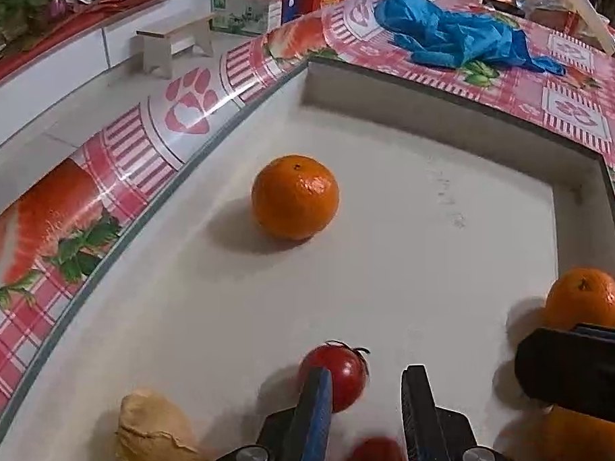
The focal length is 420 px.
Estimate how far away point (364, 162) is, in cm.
23.8
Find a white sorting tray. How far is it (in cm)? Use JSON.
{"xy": [466, 207], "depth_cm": 22.7}
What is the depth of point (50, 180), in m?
0.147
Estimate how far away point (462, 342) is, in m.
0.173
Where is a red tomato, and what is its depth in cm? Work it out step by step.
Position in the image: (346, 362)
Edge pixels: (307, 354), (363, 389)
Apparent span = √((363 − 307)² + (389 − 354)²) = 66 px
Real span ≈ 2.2 cm
Distance from the camera = focal length × real span ÷ apparent span = 420 × 2.2 ÷ 66 = 14.0 cm
